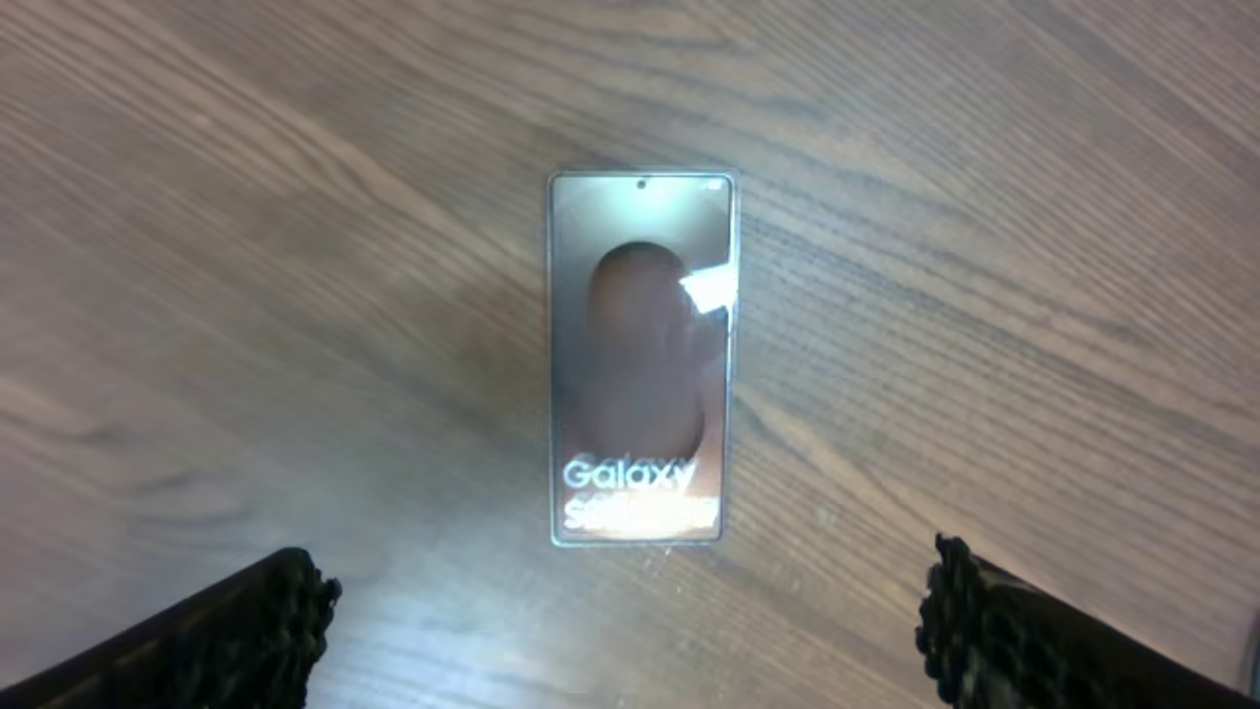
Is the phone located at x=640, y=223 more than 4 cm wide, edge to edge? Answer: Yes
What's the biggest dimension of the phone located at x=640, y=223? Answer: Roughly 16.5 cm
camera to the phone located at x=640, y=223 distance pls Answer: Roughly 27.2 cm
